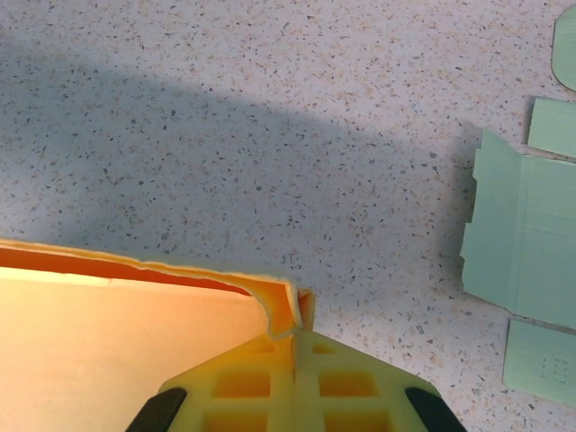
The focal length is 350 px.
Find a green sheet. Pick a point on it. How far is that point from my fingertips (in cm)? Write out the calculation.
Where the fingertips would meet: pixel (294, 350), depth ≈ 9.3 cm
Green sheet: pixel (541, 353), depth ≈ 18.4 cm
Ahead = object depth - fingertip depth = 18.4 - 9.3 = 9.1 cm
Right of the fingertips ≈ 13.2 cm
Down from the fingertips ≈ 3.6 cm
Straight-line distance = sqrt(ahead^2 + right^2 + down^2) = sqrt(9.1^2 + 13.2^2 + 3.6^2) = 16.4 cm
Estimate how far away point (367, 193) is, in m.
0.213
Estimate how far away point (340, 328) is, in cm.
19.2
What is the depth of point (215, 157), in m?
0.223
